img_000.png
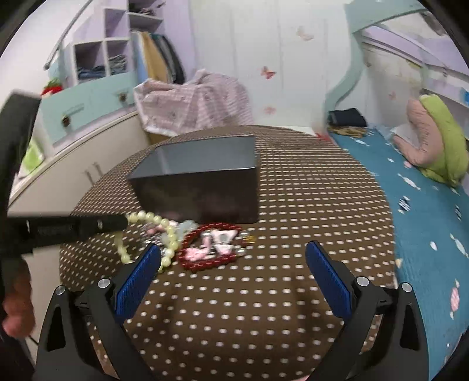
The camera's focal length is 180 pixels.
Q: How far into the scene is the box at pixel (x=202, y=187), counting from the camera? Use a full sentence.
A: From the viewpoint of this photo, the box at pixel (x=202, y=187) is 17.5 cm away.
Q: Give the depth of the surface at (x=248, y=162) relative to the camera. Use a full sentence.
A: The surface at (x=248, y=162) has a depth from the camera of 16.8 cm.
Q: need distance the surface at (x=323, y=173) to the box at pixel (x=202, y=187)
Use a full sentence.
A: Measured point to point, the surface at (x=323, y=173) and the box at pixel (x=202, y=187) are 20.1 cm apart.
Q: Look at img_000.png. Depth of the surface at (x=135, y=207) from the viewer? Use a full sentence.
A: The surface at (x=135, y=207) lies at roughly 24.8 cm from the camera.
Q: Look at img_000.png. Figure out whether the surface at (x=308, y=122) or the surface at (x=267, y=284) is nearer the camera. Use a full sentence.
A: Between the surface at (x=267, y=284) and the surface at (x=308, y=122), the one closer to the camera is the surface at (x=267, y=284).
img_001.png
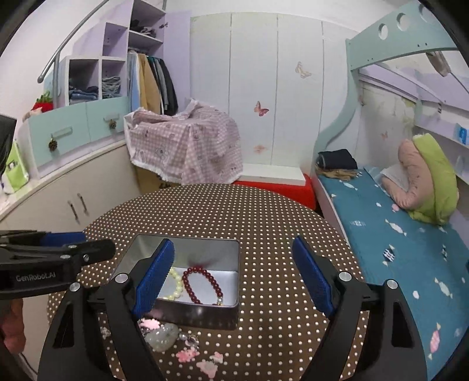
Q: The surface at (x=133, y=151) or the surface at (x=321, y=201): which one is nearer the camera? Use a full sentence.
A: The surface at (x=133, y=151) and the surface at (x=321, y=201) differ in depth, and the closer of them is the surface at (x=133, y=151).
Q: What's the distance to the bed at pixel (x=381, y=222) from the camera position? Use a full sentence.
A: The z-distance from the camera to the bed at pixel (x=381, y=222) is 75.4 cm.
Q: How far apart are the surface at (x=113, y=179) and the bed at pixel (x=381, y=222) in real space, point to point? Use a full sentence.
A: The 3D distance between the surface at (x=113, y=179) and the bed at pixel (x=381, y=222) comes to 154.9 cm.
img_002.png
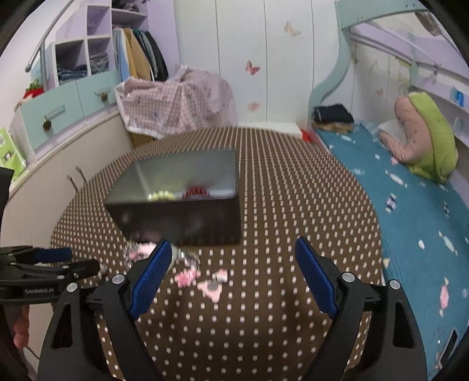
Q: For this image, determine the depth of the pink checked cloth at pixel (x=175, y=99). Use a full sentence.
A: Measured from the camera, the pink checked cloth at pixel (x=175, y=99) is 79.1 cm away.
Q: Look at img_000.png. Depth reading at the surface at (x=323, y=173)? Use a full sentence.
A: Measured from the camera, the surface at (x=323, y=173) is 26.5 cm away.
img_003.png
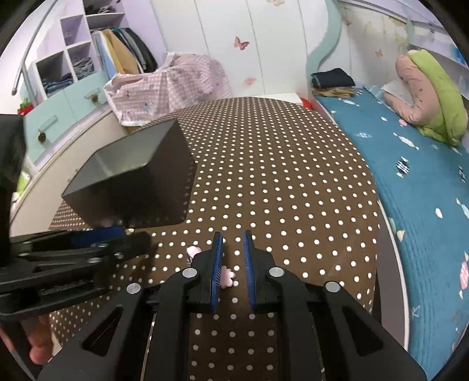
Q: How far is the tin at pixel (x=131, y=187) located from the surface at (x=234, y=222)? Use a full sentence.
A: From the tin at pixel (x=131, y=187) to the surface at (x=234, y=222) it is 9.0 cm.
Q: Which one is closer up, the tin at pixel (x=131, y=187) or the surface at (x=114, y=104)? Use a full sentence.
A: Comparing how far the tin at pixel (x=131, y=187) and the surface at (x=114, y=104) are from the camera, the nearer is the tin at pixel (x=131, y=187).
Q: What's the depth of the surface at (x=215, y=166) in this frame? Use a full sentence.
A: Looking through the camera, the surface at (x=215, y=166) is about 21.5 cm away.
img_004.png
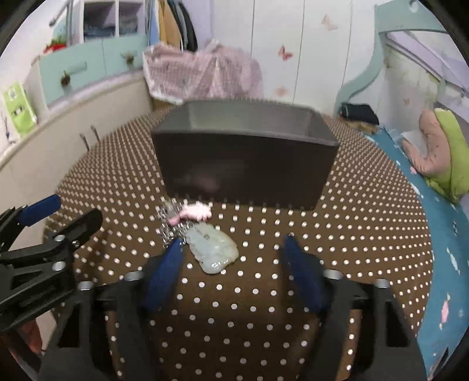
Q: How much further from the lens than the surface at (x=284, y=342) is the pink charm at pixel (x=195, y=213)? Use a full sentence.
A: In this image, the pink charm at pixel (x=195, y=213) is behind the surface at (x=284, y=342) by roughly 6.5 cm.
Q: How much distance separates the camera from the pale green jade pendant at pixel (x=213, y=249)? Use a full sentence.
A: The pale green jade pendant at pixel (x=213, y=249) is at a depth of 12.2 cm.
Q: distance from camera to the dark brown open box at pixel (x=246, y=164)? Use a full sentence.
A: The dark brown open box at pixel (x=246, y=164) has a depth from the camera of 13.1 cm.
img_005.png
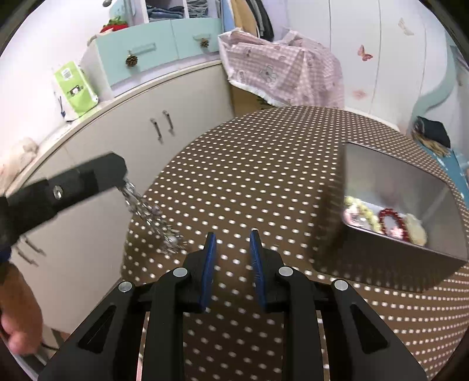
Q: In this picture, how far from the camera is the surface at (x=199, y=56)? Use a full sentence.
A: Seen from the camera, the surface at (x=199, y=56) lies at a depth of 76.2 cm.
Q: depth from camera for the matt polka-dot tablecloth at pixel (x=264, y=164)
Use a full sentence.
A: From the viewpoint of this photo, the matt polka-dot tablecloth at pixel (x=264, y=164) is 22.8 cm away.
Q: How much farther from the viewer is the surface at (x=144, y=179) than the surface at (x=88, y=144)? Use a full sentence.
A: Measured from the camera, the surface at (x=144, y=179) sits behind the surface at (x=88, y=144) by 25.8 cm.
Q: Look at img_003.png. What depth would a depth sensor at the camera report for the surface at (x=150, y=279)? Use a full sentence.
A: The image puts the surface at (x=150, y=279) at a depth of 12.8 cm.
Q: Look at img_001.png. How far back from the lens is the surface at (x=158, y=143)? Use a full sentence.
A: The z-distance from the camera to the surface at (x=158, y=143) is 91.3 cm.
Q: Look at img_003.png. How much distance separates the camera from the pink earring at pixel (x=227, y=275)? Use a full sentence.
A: In camera coordinates, the pink earring at pixel (x=227, y=275) has a depth of 11.5 cm.
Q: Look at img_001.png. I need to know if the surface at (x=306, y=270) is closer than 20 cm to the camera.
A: Yes
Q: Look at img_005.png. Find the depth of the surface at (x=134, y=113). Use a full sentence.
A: Along the camera's viewing axis, the surface at (x=134, y=113) is 56.6 cm out.
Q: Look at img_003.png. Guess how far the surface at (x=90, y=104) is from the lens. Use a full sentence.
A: The surface at (x=90, y=104) has a depth from the camera of 75.1 cm.
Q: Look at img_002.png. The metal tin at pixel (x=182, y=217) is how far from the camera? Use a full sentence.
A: Measured from the camera, the metal tin at pixel (x=182, y=217) is 16.3 cm away.
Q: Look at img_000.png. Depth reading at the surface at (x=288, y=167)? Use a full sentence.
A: In camera coordinates, the surface at (x=288, y=167) has a depth of 29.1 cm.
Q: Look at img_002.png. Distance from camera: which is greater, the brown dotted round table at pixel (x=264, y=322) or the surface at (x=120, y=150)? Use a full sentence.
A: In terms of distance to the camera, between the brown dotted round table at pixel (x=264, y=322) and the surface at (x=120, y=150) the larger belongs to the surface at (x=120, y=150).
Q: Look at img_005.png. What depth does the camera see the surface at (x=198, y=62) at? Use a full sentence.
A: The surface at (x=198, y=62) has a depth from the camera of 78.3 cm.
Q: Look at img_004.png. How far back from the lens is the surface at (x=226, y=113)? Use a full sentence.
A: The depth of the surface at (x=226, y=113) is 15.5 cm.
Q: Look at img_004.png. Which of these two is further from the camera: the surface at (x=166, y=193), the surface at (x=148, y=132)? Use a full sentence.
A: Of the surface at (x=166, y=193) and the surface at (x=148, y=132), the more remote from the camera is the surface at (x=148, y=132).
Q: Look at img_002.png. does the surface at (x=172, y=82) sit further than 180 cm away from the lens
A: No
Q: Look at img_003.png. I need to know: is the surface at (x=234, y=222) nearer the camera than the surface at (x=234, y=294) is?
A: No
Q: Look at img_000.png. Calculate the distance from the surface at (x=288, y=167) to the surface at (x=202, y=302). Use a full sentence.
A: The distance from the surface at (x=288, y=167) to the surface at (x=202, y=302) is 24.2 cm.
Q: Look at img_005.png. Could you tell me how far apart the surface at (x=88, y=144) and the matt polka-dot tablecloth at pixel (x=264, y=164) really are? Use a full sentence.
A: The segment joining the surface at (x=88, y=144) and the matt polka-dot tablecloth at pixel (x=264, y=164) has a length of 59.5 cm.
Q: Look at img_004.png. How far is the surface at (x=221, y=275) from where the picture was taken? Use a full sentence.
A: The surface at (x=221, y=275) sits 11.5 cm from the camera.
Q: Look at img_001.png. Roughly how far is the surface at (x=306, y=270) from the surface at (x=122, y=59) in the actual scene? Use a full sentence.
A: The surface at (x=122, y=59) lies at a distance from the surface at (x=306, y=270) of about 141.5 cm.
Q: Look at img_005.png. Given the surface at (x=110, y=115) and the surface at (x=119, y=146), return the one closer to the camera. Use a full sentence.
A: From the camera's viewpoint, the closer of the surface at (x=110, y=115) and the surface at (x=119, y=146) is the surface at (x=110, y=115).
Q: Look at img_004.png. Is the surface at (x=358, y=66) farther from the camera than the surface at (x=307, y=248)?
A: Yes
